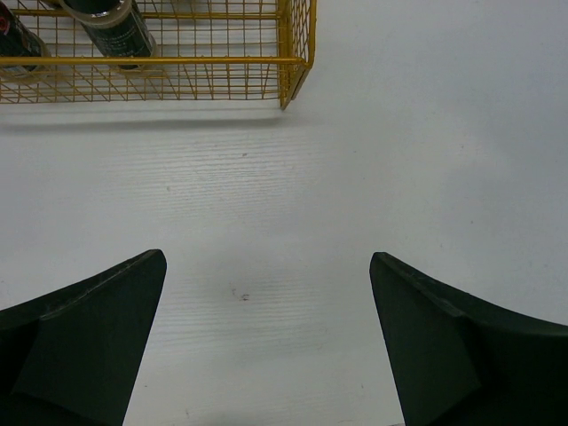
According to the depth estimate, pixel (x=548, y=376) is 5.4 centimeters from the camera.
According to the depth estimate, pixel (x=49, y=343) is 7.6 centimeters from the camera.
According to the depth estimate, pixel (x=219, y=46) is 30.8 centimeters from the camera.
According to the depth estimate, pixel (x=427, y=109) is 33.3 centimeters from the camera.
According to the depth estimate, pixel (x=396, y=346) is 11.8 centimeters from the camera.
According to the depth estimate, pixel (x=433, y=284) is 10.3 centimeters from the camera.
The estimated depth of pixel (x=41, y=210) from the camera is 29.7 centimeters.
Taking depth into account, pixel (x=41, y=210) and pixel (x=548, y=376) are 35.0 centimeters apart.
